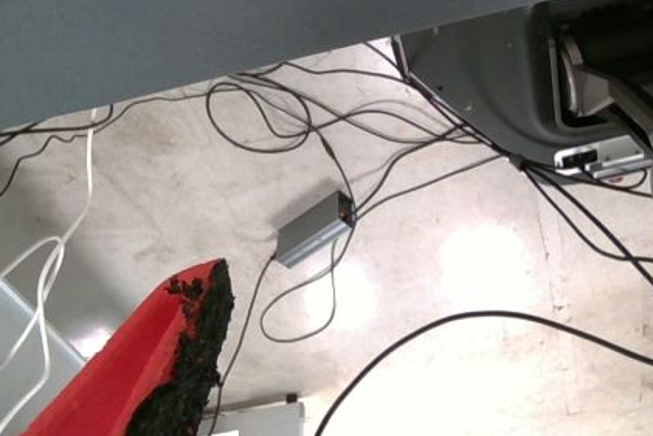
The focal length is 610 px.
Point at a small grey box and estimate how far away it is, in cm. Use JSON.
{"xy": [326, 219], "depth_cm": 152.4}
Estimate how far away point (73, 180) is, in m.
1.43
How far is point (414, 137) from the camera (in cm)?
148.2
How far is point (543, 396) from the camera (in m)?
2.41
